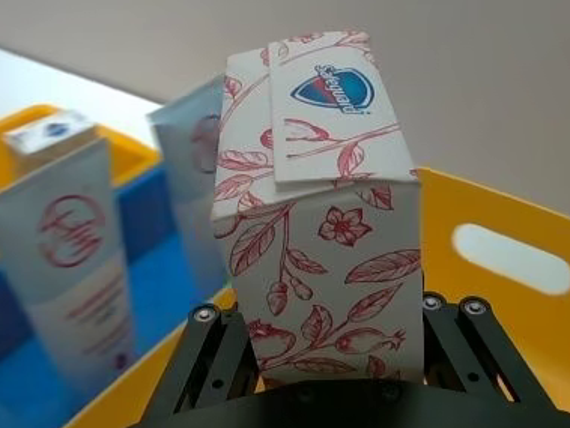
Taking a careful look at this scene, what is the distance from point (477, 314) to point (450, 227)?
229 millimetres

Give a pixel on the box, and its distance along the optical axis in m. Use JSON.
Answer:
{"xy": [318, 223], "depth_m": 0.106}

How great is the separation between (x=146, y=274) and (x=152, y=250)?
26 mm

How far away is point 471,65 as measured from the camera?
44.3cm

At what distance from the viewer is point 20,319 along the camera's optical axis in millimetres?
410

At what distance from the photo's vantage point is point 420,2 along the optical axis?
0.439 metres

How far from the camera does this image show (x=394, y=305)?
0.118 metres

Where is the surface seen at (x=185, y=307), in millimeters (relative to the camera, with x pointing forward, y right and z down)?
(451, -74, 70)

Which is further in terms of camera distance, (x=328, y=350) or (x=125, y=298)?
(x=125, y=298)

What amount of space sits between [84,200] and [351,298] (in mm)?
219

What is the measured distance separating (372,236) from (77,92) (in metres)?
0.716

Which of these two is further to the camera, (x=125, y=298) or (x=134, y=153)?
(x=134, y=153)

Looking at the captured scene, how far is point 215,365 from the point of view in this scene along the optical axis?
0.462ft

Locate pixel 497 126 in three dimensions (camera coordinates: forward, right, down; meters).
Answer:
(0.461, 0.169, -0.070)

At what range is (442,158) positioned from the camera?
51.7 centimetres

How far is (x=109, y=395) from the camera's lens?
0.841 feet

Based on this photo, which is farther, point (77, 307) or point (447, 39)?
point (447, 39)

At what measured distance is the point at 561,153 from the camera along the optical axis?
43.9 centimetres
